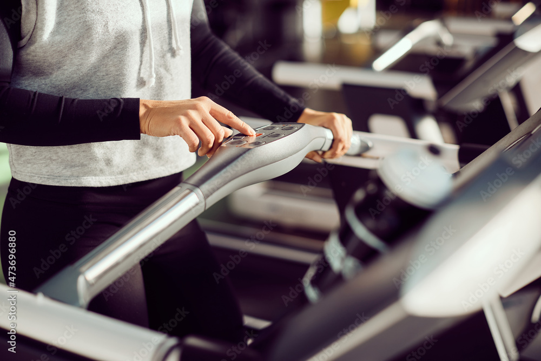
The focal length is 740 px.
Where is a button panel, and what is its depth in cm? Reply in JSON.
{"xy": [262, 135], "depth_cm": 117.8}
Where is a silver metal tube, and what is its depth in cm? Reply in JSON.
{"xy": [125, 246], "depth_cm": 98.9}
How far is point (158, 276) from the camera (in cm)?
136.4
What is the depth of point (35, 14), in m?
1.114
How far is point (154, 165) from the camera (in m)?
1.309
